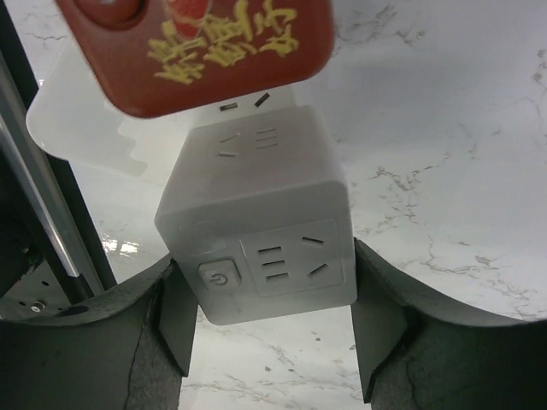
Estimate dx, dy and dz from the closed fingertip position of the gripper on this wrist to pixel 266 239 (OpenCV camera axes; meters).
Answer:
(-0.002, -0.008, -0.047)

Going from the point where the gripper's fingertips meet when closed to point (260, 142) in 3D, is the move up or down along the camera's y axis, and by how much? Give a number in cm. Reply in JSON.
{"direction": "up", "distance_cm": 4.2}

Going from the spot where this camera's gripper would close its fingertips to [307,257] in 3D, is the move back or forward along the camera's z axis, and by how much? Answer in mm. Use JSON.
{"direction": "back", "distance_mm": 42}

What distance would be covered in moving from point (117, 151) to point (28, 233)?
0.113 metres

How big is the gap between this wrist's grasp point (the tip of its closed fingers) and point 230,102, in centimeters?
8.1

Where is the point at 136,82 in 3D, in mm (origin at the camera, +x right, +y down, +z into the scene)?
(-33, -28, 76)

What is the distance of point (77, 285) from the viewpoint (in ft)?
0.992

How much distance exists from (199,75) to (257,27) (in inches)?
0.66

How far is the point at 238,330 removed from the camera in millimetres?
315

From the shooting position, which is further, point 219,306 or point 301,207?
point 219,306

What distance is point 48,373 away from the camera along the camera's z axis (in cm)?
5.2

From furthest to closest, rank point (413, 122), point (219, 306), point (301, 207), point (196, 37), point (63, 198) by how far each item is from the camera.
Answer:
point (63, 198) → point (413, 122) → point (219, 306) → point (301, 207) → point (196, 37)

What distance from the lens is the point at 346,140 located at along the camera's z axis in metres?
0.180

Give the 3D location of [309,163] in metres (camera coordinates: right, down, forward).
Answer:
(0.010, -0.013, 0.101)

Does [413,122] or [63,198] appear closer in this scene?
[413,122]

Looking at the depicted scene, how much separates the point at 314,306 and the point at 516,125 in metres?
0.135

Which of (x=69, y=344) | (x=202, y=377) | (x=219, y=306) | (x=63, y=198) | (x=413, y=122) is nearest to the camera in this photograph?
(x=69, y=344)

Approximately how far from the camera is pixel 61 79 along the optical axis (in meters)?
0.181

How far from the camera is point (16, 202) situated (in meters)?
0.234

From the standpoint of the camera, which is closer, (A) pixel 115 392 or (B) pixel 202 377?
(A) pixel 115 392

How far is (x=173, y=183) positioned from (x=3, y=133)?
0.171 meters

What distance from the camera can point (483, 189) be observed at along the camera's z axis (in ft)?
0.609

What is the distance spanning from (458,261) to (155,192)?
0.680ft

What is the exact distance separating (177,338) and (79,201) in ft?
0.604

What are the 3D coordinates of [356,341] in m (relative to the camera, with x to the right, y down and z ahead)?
(0.030, 0.052, 0.128)

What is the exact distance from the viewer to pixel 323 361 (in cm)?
32.9

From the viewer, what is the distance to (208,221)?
0.325ft
